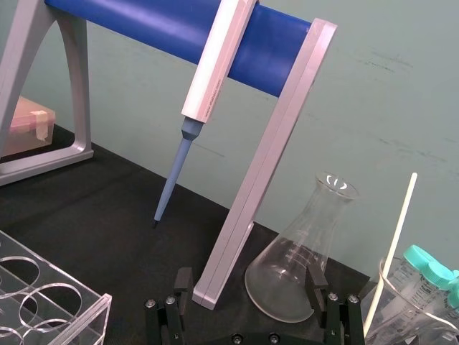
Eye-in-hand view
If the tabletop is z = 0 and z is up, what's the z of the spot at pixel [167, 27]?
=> Around 22.3 centimeters
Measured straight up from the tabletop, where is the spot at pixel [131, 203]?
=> Around 0.0 centimeters
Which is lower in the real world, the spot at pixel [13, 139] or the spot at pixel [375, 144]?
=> The spot at pixel [13, 139]
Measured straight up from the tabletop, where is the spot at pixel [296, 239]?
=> Around 9.0 centimeters
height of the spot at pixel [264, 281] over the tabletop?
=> Around 3.4 centimeters
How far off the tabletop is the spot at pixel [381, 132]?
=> Around 17.0 centimeters
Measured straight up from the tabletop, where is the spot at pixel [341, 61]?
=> Around 26.5 centimeters
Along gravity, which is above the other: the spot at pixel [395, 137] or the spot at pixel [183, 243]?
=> The spot at pixel [395, 137]
